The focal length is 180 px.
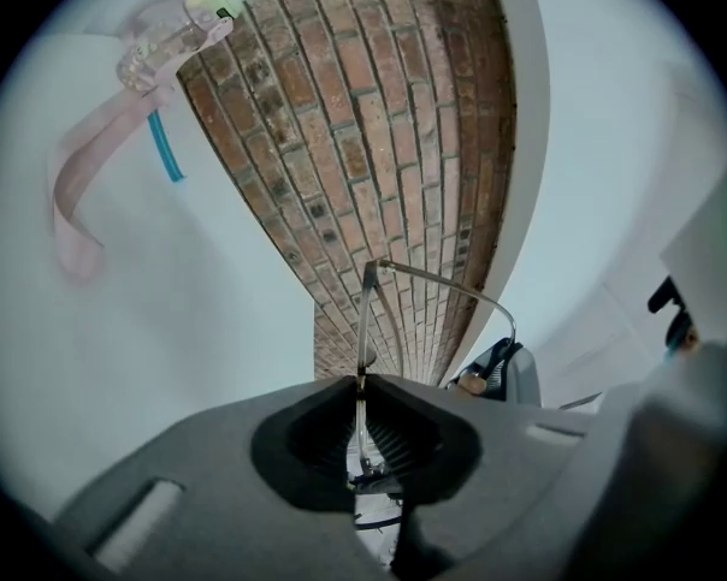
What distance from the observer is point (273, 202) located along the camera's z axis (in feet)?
1.238

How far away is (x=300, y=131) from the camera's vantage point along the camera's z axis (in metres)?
0.285

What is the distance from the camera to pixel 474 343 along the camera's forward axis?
0.996 meters

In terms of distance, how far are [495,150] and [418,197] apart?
267 millimetres

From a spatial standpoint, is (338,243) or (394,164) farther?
(338,243)

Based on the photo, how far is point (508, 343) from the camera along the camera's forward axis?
0.431ft

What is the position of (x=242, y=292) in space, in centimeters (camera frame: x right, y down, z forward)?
(-22.6, 0.4, 30.4)

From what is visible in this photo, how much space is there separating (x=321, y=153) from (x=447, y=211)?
1.229ft

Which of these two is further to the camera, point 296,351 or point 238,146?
point 296,351

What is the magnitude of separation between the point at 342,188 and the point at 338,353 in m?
0.880

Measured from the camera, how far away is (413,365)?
1.494 m

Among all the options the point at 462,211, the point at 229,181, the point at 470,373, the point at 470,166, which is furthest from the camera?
the point at 462,211

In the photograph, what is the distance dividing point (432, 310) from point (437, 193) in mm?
604

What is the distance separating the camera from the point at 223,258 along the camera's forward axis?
0.887 ft

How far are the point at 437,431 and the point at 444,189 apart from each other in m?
0.536

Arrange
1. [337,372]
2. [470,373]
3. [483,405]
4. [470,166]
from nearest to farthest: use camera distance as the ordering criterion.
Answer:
[483,405], [470,373], [470,166], [337,372]

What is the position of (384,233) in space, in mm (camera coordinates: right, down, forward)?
(60, -163, 507)

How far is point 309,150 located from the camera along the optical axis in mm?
317

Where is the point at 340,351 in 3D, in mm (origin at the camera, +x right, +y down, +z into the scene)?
(-136, 355, 1013)

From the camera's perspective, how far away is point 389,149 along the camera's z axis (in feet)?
1.130

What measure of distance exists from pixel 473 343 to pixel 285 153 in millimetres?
1270

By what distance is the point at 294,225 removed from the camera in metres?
0.432

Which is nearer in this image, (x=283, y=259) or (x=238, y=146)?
(x=238, y=146)
